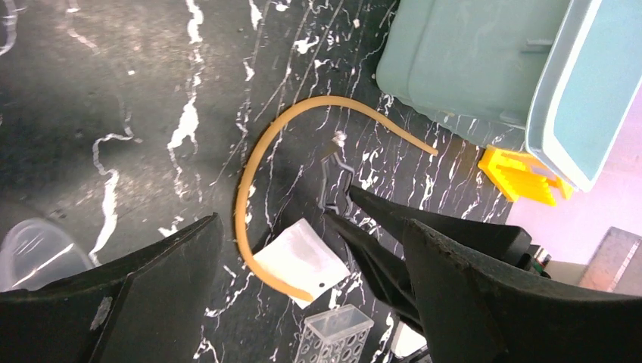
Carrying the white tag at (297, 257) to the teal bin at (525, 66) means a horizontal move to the right in the frame.
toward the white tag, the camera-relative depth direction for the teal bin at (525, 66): farther
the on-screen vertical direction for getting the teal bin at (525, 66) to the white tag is down
